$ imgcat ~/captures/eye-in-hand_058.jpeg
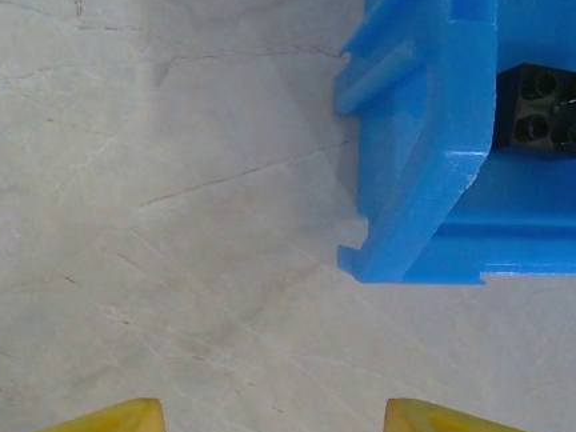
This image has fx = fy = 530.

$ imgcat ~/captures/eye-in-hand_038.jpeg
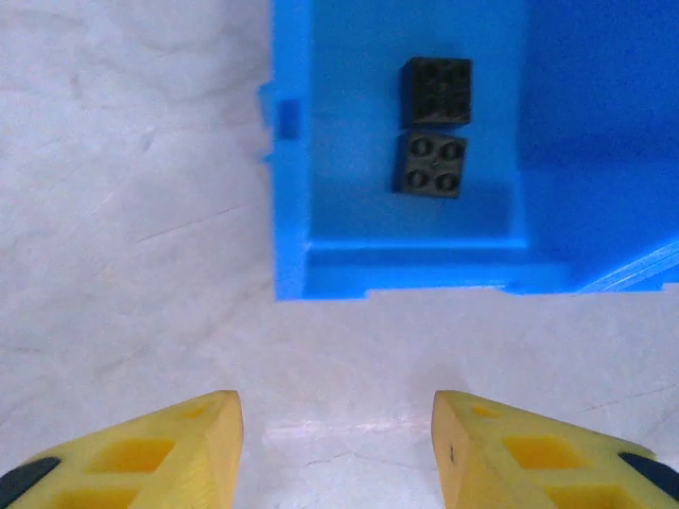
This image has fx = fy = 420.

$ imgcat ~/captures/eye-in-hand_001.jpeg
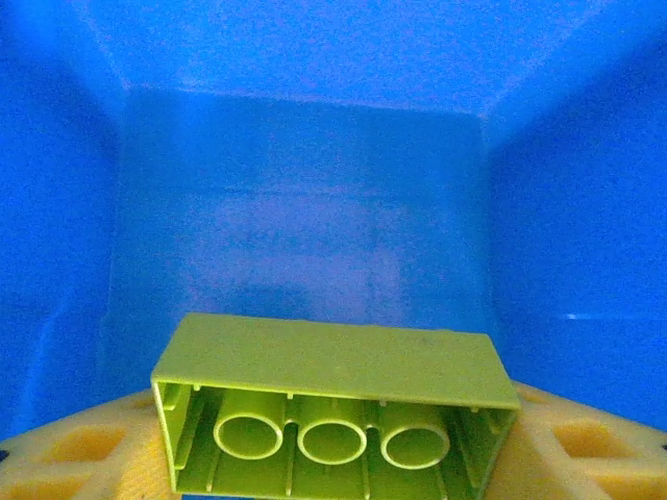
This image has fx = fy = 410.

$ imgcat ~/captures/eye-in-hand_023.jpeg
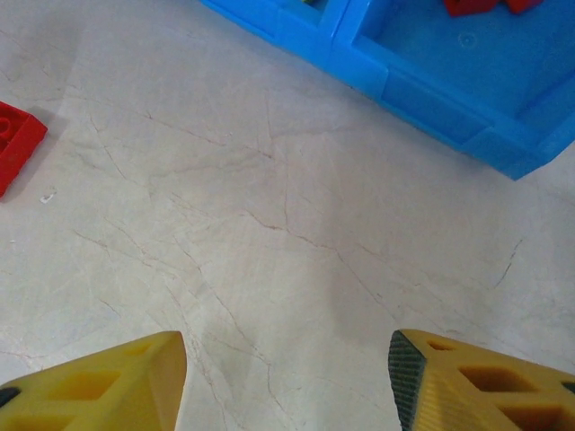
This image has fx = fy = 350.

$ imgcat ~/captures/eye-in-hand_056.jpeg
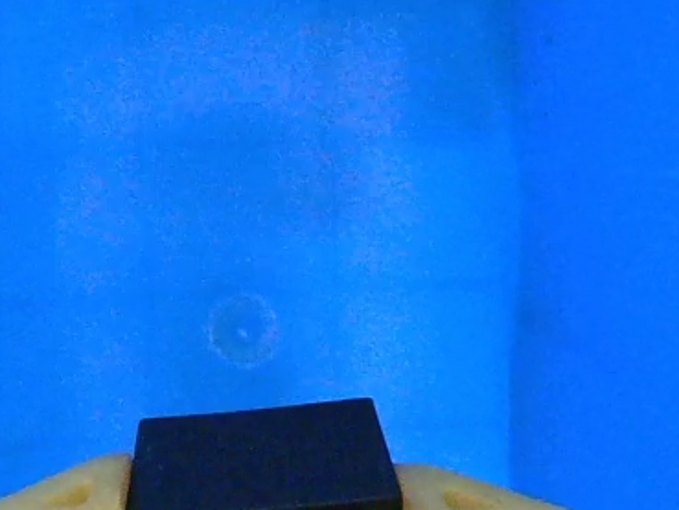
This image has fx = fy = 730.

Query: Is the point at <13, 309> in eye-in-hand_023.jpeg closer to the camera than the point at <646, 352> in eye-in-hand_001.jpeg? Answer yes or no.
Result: no
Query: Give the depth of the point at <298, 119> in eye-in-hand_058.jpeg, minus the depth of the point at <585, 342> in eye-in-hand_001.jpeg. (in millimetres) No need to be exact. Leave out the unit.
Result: 105
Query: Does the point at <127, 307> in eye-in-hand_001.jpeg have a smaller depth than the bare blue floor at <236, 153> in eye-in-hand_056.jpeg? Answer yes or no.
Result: yes
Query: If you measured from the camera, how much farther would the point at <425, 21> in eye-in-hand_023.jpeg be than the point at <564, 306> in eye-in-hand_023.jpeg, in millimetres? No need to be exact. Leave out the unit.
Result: 60
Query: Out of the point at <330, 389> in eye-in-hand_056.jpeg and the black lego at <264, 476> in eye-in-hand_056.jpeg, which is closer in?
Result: black lego at <264, 476> in eye-in-hand_056.jpeg
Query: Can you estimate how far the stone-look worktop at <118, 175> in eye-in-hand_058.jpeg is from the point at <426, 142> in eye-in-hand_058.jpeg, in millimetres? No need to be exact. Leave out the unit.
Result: 133
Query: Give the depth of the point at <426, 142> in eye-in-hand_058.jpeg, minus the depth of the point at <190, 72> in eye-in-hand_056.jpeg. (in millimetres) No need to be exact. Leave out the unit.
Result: -47
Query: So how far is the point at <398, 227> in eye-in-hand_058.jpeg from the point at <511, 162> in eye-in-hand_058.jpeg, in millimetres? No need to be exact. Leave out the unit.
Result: 113
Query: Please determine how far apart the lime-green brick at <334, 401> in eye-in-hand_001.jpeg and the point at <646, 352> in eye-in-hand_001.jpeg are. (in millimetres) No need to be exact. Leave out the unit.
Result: 72
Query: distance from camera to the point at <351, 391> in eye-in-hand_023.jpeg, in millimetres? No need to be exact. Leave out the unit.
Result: 219
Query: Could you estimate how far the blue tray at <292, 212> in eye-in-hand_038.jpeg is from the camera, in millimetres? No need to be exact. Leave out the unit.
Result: 120
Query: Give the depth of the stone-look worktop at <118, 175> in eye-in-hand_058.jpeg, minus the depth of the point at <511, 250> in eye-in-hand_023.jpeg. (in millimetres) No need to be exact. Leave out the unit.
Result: -46
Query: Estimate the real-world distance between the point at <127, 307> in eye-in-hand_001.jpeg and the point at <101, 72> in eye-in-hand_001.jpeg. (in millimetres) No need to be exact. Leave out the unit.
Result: 68
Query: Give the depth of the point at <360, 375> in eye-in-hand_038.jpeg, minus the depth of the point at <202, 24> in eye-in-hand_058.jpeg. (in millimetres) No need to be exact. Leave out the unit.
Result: 45
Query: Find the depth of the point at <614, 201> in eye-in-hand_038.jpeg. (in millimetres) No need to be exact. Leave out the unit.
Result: 171
